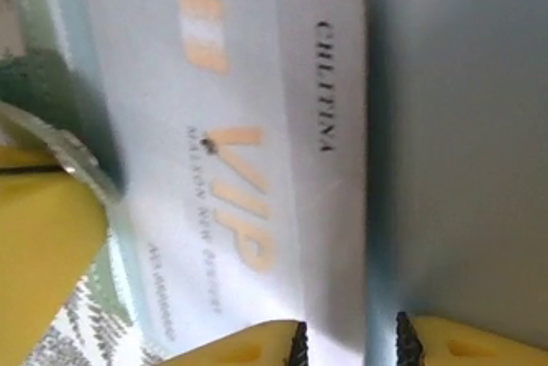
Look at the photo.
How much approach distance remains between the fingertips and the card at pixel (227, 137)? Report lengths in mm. about 23 mm
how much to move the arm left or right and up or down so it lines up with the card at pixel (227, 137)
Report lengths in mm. 20 mm left / 22 mm up
